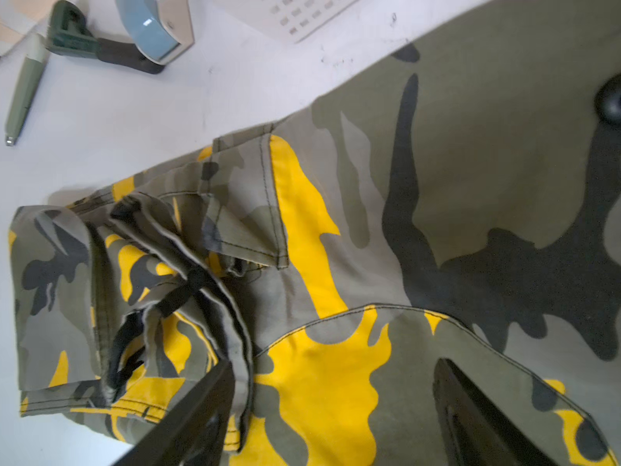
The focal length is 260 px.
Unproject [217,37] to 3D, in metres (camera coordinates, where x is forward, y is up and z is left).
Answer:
(0.256, 0.177, 0.089)

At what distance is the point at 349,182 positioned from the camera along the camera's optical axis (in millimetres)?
155

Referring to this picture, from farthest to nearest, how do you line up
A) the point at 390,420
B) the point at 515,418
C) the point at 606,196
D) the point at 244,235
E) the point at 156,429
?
the point at 244,235, the point at 390,420, the point at 515,418, the point at 606,196, the point at 156,429

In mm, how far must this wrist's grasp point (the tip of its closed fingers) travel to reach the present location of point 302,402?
100

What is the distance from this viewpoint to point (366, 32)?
0.617ft

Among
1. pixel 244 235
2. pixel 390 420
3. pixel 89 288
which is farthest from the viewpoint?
pixel 89 288

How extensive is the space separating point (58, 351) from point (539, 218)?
452 mm

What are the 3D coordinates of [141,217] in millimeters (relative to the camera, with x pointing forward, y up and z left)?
(226, 12, 137)

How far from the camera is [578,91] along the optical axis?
102 millimetres

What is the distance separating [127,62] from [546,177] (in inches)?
15.27

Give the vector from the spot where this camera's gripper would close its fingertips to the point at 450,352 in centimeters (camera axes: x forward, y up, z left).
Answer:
(4.8, -1.5, -7.3)

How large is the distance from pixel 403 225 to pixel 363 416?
11.1 centimetres

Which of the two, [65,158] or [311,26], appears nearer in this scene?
[311,26]

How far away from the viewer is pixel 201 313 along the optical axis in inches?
8.13

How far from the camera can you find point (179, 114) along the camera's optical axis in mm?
273

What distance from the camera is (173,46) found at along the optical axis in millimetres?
262

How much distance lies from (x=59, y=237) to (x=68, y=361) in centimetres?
12.6

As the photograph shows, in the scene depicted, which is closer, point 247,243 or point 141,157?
point 247,243

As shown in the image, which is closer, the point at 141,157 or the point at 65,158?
the point at 141,157

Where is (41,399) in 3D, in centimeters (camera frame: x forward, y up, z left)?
(32.0, -17.2, 29.6)

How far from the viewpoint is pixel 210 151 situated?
24.0cm

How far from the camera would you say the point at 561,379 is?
11.5 centimetres

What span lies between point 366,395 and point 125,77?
39.5 cm

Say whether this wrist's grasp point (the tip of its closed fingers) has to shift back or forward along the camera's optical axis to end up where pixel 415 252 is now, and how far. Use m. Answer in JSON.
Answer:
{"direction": "forward", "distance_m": 0.049}

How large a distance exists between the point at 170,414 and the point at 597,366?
0.17 meters

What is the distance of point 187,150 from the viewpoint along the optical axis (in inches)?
10.48

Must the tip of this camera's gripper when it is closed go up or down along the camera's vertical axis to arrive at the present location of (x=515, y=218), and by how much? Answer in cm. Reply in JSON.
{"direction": "up", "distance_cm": 5.5}
